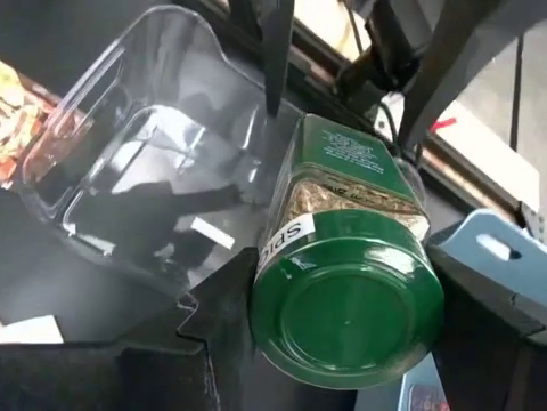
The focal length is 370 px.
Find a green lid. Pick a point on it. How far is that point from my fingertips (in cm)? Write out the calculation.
Where the fingertips would meet: pixel (346, 264), depth ≈ 10.9 cm
Green lid: pixel (349, 296), depth ≈ 8.0 cm
Forward = object depth - fingertip depth = 8.0 - 10.9 = -2.9 cm
Right of the fingertips ≈ -0.2 cm
Down from the fingertips ≈ 0.2 cm
Total distance = √(forward² + right² + down²) = √((-2.9)² + (-0.2)² + 0.2²) = 2.9 cm
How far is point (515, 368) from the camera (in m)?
0.062
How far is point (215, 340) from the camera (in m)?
0.061
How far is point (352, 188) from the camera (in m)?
0.101
